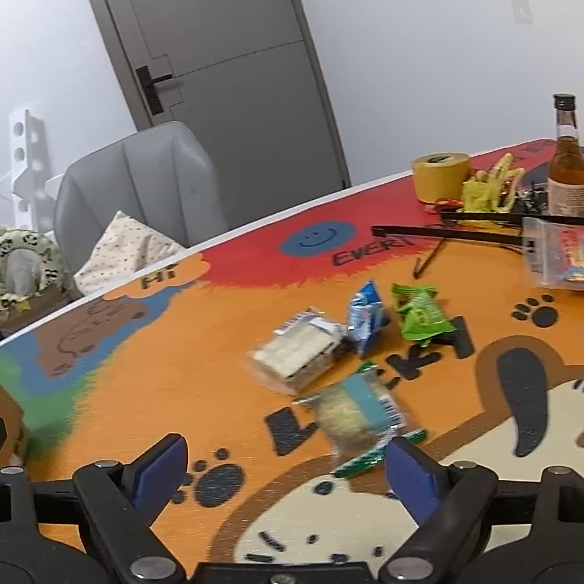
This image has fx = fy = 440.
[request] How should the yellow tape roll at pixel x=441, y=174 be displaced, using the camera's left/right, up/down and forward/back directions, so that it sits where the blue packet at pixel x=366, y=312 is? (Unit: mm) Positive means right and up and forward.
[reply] -134, -185, -163
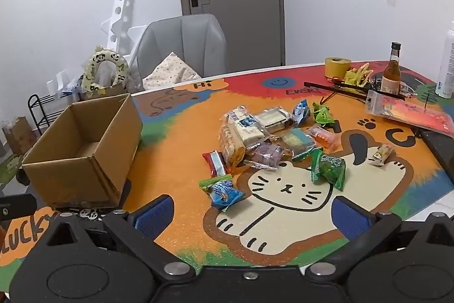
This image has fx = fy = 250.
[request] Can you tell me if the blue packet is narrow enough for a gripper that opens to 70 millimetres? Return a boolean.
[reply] true
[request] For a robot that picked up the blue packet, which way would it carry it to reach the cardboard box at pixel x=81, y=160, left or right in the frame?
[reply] left
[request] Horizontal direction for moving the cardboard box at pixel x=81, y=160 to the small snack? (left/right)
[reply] right
